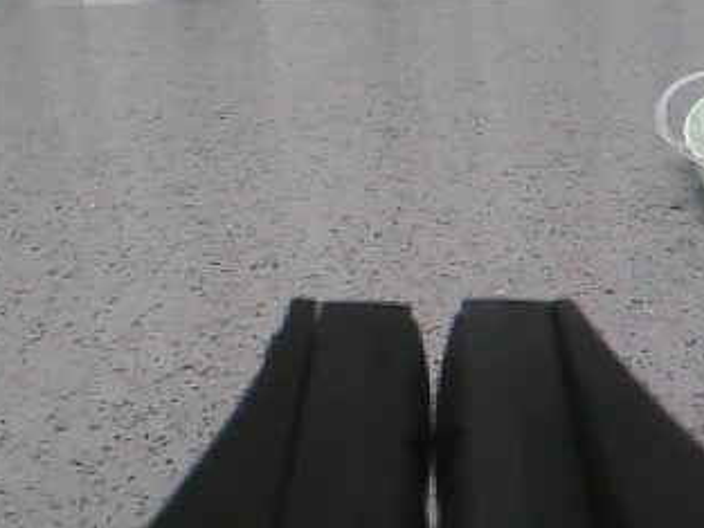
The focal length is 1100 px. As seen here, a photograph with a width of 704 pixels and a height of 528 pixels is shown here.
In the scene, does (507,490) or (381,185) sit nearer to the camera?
(507,490)

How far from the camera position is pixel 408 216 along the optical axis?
0.392 meters

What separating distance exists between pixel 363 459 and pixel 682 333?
0.777 ft

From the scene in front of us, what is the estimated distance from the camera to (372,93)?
1.695ft

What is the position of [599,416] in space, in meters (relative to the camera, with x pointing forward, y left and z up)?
(0.091, -0.020, -0.012)

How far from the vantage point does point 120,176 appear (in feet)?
1.458

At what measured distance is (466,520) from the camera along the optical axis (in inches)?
3.39

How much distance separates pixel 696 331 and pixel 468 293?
6.9 cm

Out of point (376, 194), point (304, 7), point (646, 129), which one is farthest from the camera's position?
point (304, 7)

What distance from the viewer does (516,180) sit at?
1.357 feet

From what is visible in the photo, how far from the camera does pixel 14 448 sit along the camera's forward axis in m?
0.287

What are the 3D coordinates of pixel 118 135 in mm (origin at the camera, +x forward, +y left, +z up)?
(488, 102, 56)

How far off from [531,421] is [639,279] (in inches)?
9.92

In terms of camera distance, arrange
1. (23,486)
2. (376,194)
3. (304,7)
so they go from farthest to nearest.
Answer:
1. (304,7)
2. (376,194)
3. (23,486)

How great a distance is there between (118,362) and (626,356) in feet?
0.459

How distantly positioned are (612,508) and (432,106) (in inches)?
16.69

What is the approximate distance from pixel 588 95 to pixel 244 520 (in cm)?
43.9

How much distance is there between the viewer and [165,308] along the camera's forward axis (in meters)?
0.345

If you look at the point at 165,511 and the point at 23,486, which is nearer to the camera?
the point at 165,511

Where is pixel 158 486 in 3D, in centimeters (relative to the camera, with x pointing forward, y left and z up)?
(26.9, 4.4, -5.0)

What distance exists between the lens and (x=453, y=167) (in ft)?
1.407

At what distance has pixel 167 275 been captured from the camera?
364 mm

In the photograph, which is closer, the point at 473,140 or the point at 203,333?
the point at 203,333
